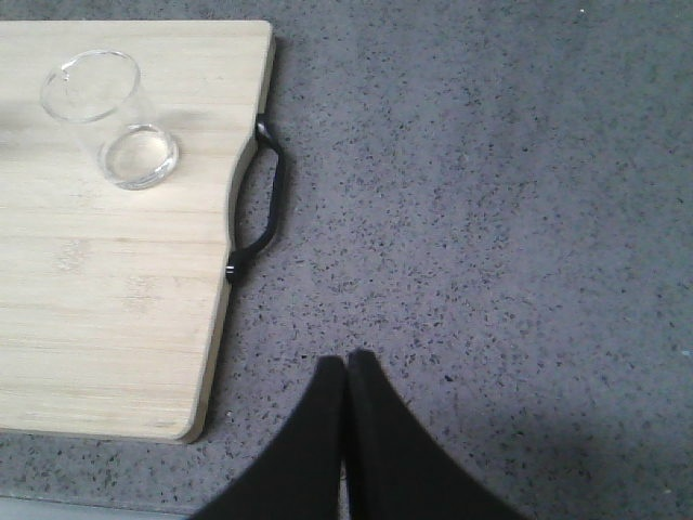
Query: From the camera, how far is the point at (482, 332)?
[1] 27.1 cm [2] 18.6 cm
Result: 1
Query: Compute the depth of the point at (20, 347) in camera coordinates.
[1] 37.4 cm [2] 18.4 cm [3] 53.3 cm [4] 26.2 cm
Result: 4
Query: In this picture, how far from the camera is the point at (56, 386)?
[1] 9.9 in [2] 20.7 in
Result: 1
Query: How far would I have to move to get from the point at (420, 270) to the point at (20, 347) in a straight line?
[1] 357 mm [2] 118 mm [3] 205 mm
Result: 3
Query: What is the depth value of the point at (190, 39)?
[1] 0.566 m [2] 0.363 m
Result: 2
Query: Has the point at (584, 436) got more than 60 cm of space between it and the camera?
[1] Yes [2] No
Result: 2
